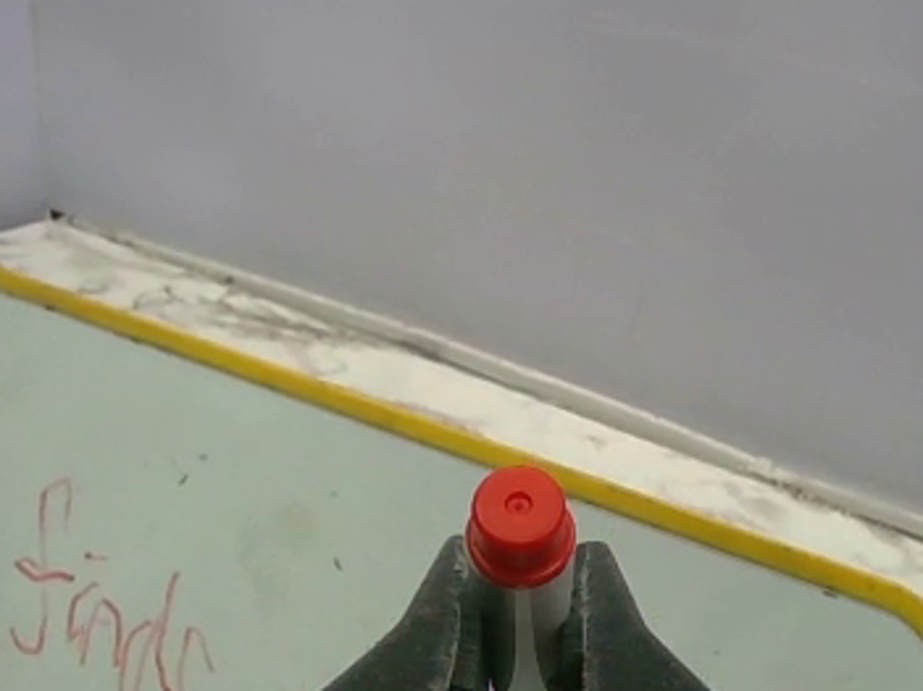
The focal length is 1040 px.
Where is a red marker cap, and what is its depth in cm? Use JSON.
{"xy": [519, 537], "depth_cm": 9.9}
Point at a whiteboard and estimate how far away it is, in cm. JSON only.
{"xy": [53, 518], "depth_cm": 25.2}
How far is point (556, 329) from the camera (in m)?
0.700
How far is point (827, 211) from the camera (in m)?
0.599
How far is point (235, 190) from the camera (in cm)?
76.2
